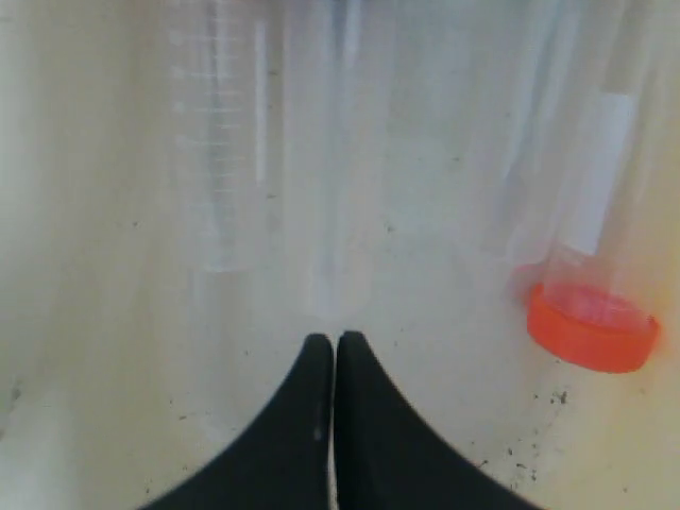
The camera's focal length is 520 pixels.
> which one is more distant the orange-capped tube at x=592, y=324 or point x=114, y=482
Point x=114, y=482 is further.
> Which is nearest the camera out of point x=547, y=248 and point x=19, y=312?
Point x=547, y=248 is closest.
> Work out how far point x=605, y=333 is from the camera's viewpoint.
About 149 mm from the camera.
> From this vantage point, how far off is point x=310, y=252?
Estimated at 175 mm.
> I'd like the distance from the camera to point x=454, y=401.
I'd say 192 mm.
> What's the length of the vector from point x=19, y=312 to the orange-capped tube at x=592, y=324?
Straight line: 193 mm.
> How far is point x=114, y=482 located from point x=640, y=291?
~212 mm
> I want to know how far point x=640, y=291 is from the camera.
155 mm or so.
